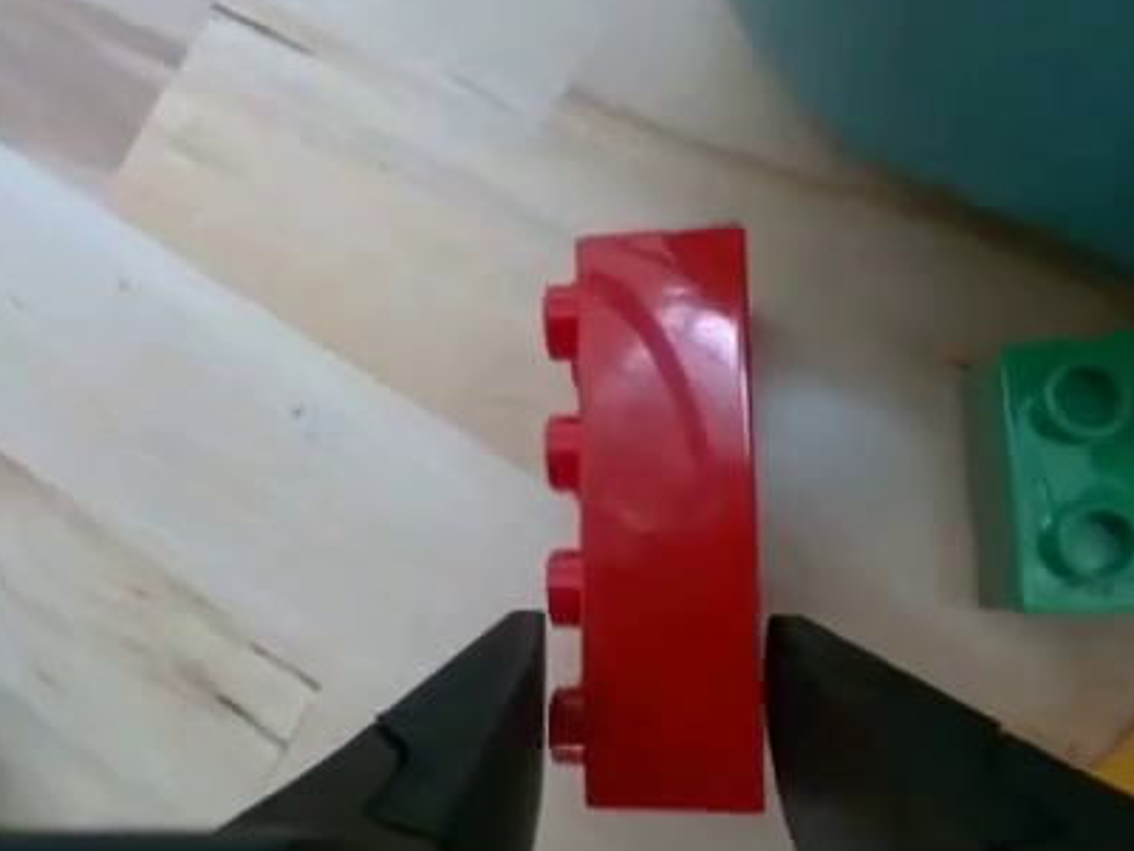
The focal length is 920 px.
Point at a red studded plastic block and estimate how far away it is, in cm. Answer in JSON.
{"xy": [657, 583], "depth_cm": 9.9}
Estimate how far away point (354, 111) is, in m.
0.146
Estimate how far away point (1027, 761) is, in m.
0.069
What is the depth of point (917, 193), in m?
0.128
